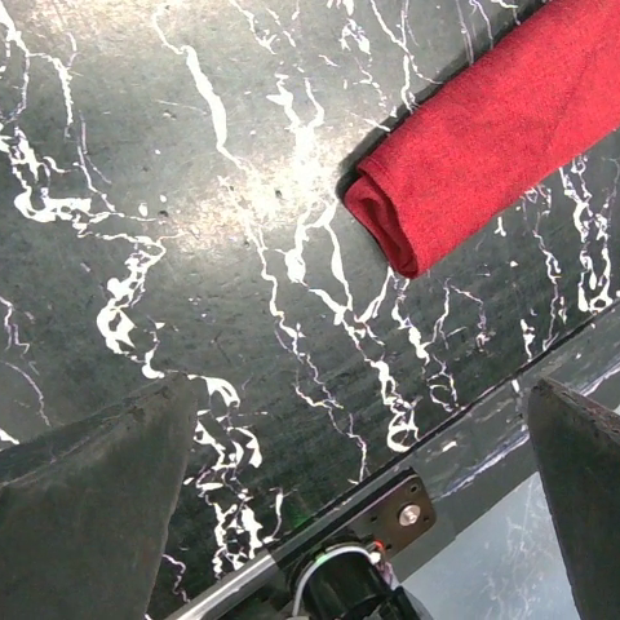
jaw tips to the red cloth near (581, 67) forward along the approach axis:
0.257m
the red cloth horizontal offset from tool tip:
right 0.135m
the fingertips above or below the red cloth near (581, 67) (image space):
below
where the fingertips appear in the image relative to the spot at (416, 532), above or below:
above
